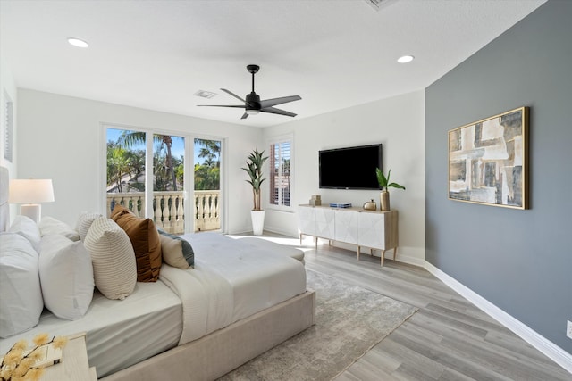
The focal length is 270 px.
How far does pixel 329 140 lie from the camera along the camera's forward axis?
522 cm

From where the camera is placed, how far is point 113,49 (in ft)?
8.96

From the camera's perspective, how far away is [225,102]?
4500 mm

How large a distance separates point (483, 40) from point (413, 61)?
0.63 m

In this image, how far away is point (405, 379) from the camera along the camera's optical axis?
1.77 metres

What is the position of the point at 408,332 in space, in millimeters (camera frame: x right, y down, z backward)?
(1035, 1197, -2309)

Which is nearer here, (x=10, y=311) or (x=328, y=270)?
(x=10, y=311)

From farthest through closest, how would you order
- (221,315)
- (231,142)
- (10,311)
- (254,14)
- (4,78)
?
(231,142)
(4,78)
(254,14)
(221,315)
(10,311)

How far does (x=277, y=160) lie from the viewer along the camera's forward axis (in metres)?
6.34

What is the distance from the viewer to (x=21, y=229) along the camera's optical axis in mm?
1869

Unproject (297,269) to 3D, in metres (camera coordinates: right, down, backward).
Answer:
(0.09, 0.66, -2.29)

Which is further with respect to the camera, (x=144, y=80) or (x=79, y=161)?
(x=79, y=161)

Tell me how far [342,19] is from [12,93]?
161 inches

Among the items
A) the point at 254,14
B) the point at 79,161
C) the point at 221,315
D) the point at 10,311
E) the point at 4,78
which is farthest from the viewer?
the point at 79,161

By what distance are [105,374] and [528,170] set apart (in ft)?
10.4

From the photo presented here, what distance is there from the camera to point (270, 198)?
21.5 feet

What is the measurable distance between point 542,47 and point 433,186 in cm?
193

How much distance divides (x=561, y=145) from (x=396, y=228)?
2.38 metres

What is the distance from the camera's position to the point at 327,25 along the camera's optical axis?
2.33m

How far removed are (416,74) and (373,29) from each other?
1.30 m

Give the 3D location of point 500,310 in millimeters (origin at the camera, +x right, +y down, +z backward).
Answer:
(1949, 1090, -2496)

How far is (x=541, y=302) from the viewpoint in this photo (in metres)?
2.11
